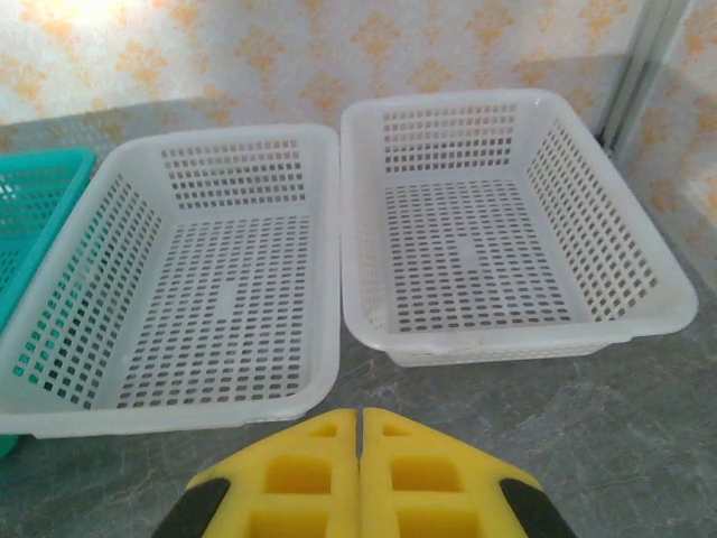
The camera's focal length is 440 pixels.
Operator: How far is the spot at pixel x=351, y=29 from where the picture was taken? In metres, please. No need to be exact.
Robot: approximately 0.52m
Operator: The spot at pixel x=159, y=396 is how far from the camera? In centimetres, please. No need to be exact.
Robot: approximately 40cm
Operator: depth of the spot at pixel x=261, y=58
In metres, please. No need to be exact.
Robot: approximately 0.54m
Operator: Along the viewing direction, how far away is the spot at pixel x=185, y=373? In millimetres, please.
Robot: approximately 416mm
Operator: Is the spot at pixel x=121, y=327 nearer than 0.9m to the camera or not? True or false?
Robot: true
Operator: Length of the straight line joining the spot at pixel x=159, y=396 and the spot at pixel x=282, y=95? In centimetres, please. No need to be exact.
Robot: approximately 39cm
